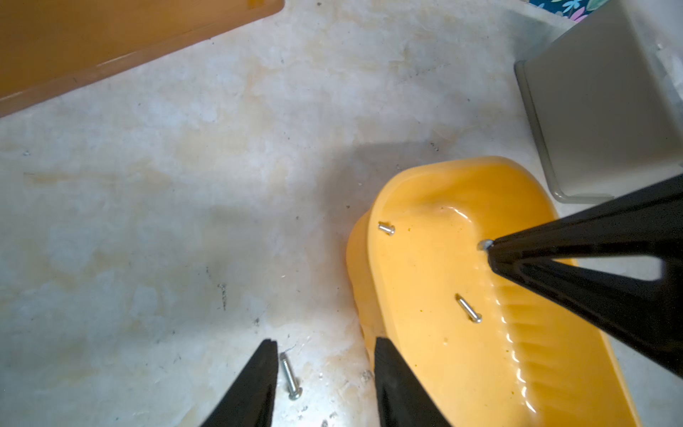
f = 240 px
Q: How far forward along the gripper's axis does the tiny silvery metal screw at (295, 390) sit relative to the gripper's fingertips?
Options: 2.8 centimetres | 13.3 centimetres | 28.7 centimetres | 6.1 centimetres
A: 2.8 centimetres
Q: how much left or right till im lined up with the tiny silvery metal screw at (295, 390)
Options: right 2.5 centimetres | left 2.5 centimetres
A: left 2.5 centimetres
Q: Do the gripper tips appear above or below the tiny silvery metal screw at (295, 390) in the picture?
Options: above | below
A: above
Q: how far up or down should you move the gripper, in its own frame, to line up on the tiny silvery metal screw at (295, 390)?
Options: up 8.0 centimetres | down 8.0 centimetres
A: down 8.0 centimetres
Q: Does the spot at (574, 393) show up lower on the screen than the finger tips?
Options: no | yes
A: yes
